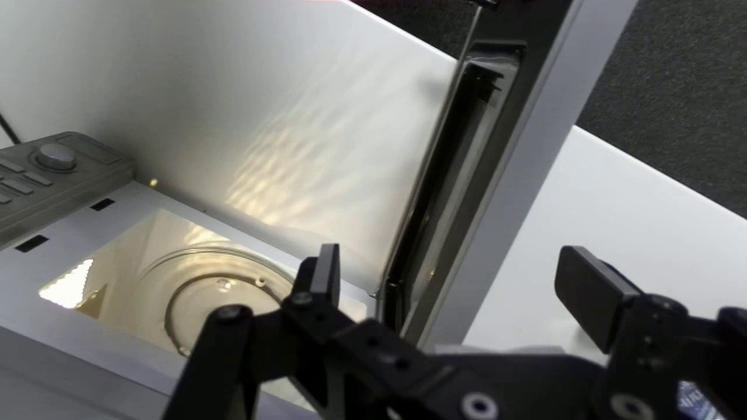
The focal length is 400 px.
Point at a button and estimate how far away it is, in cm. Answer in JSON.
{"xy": [35, 177], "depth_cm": 37.4}
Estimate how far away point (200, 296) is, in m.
0.52
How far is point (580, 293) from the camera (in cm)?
14.3
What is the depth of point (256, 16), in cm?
42.6
